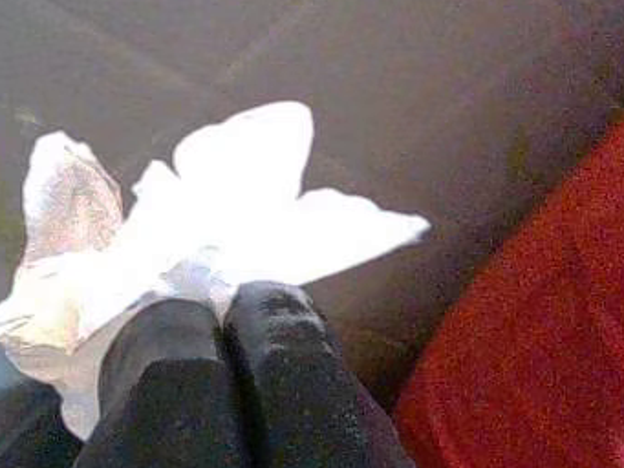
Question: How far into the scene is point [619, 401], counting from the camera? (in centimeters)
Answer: Depth: 32 cm.

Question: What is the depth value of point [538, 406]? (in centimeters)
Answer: I'd say 36 cm.

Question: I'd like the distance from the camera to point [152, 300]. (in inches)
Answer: Estimated at 4 in.

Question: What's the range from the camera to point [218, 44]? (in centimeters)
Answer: The depth is 26 cm.

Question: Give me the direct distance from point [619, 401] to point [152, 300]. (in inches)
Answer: The distance is about 11 in.

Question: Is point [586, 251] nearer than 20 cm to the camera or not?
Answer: No

